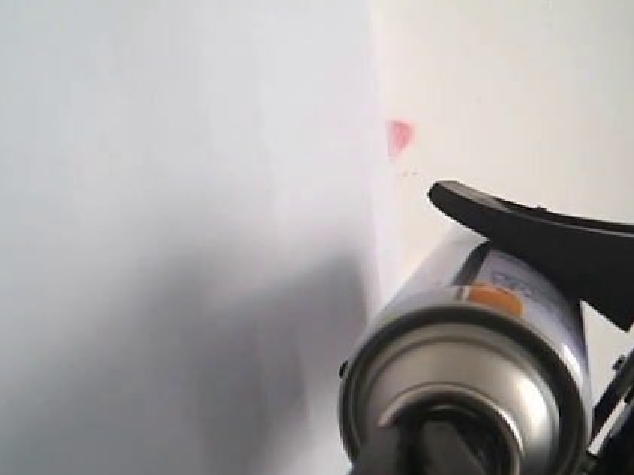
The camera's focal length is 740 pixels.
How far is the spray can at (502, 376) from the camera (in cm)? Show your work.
Real size ≈ 4.7 cm
Opposite edges: (368, 331), (591, 407)
Apparent size = √((591 - 368)² + (407 - 331)²) = 236 px
Distance from the camera = focal length × real size / apparent size = 740 × 4.7 / 236 = 14.7 cm
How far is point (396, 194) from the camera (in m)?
0.325
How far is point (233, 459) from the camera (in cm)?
25.0
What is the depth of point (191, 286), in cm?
22.9
